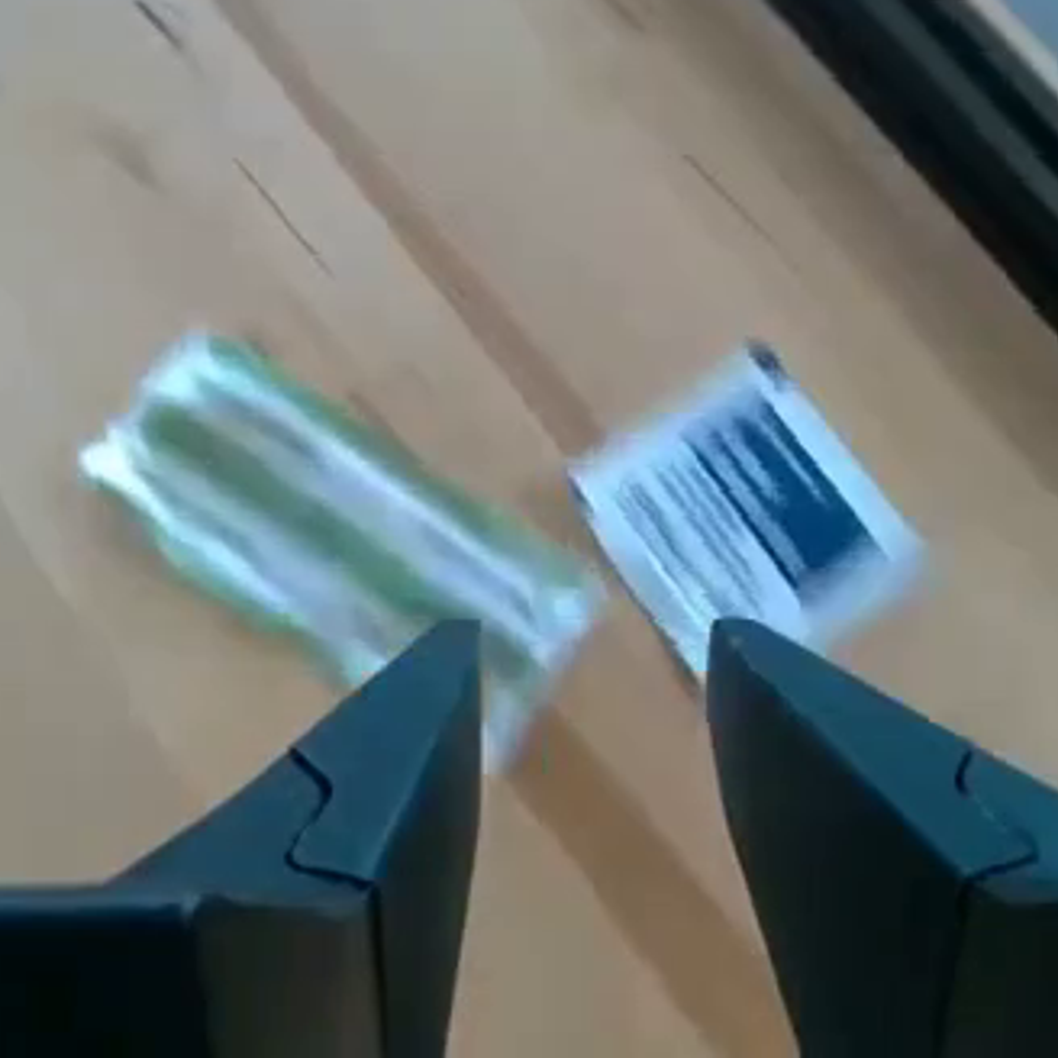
estimated width of the blue-printed square sachet	2.0 inches
camera depth of the blue-printed square sachet	7.6 inches
distance camera to the green strip wrapper	7.4 inches
